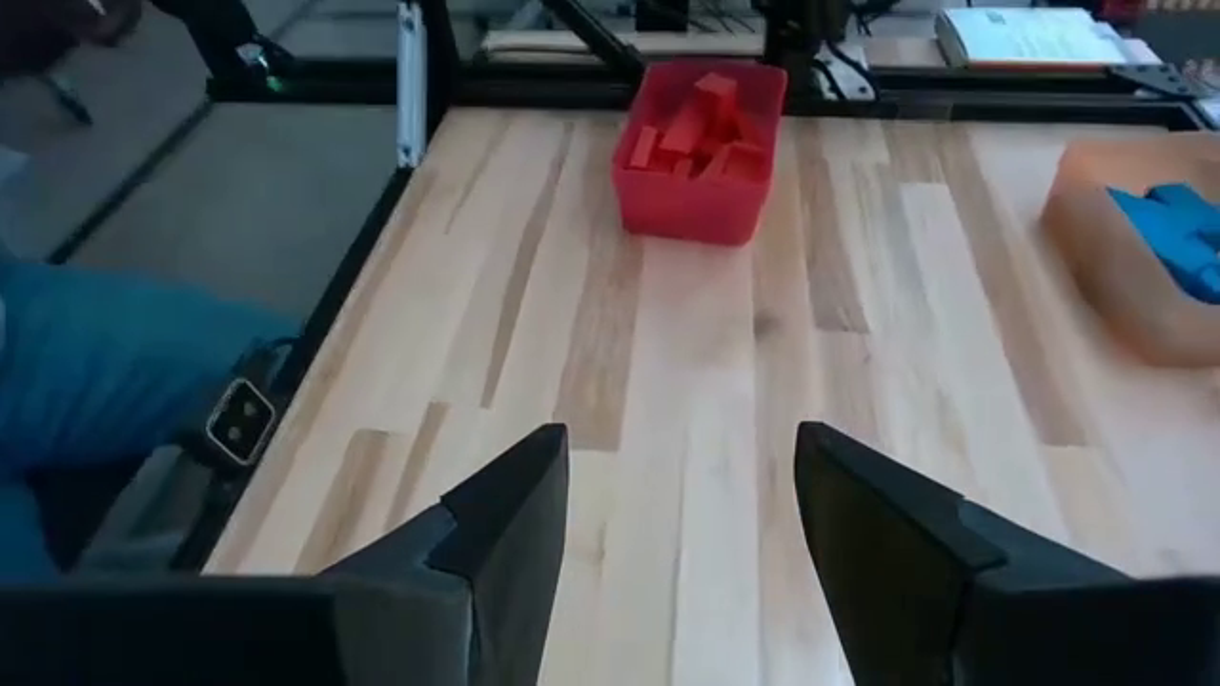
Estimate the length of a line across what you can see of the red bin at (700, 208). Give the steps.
True size ≈ 13.3 cm
Edges: (622, 137), (773, 160)
Size in pixels = sqrt((773 - 622)^2 + (160 - 137)^2) = 153 px
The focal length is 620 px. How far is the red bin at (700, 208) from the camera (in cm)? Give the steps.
Depth = focal length * true size / size in pixels = 620 * 13.3 / 153 = 53.9 cm
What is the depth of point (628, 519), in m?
0.37
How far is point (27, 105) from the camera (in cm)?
215.9
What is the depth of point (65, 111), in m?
2.13
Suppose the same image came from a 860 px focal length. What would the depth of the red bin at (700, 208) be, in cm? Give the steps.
Depth = focal length * true size / size in pixels = 860 * 13.3 / 153 = 74.8 cm
